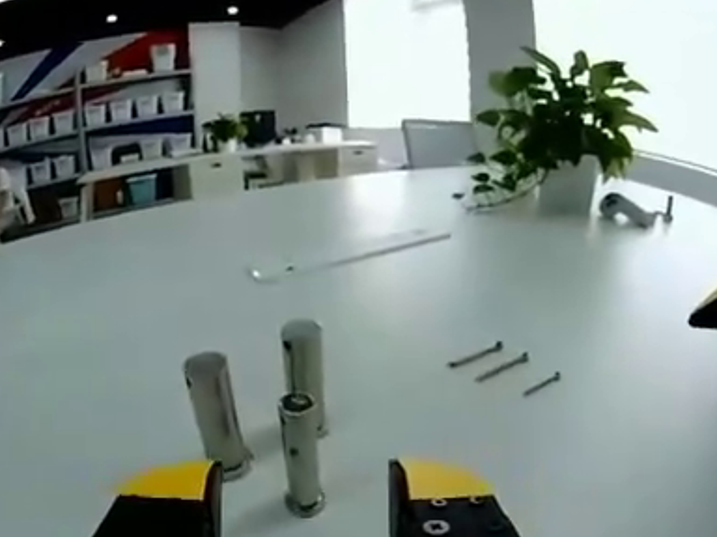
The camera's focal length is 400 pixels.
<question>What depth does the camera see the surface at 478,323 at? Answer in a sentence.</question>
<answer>The photo places the surface at 478,323 at a depth of 12.8 inches.</answer>
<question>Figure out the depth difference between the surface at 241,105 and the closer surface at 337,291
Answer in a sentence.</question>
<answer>The distance from the camera to the surface at 241,105 minus the distance to the surface at 337,291 comes out to 186.9 inches.</answer>
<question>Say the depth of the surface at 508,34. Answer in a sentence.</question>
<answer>The distance from the camera to the surface at 508,34 is 94.9 inches.</answer>
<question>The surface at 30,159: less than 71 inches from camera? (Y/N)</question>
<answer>N</answer>
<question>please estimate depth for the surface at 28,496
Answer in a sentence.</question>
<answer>The z-distance from the camera to the surface at 28,496 is 4.9 inches.</answer>
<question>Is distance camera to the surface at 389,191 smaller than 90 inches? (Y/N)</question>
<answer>Y</answer>
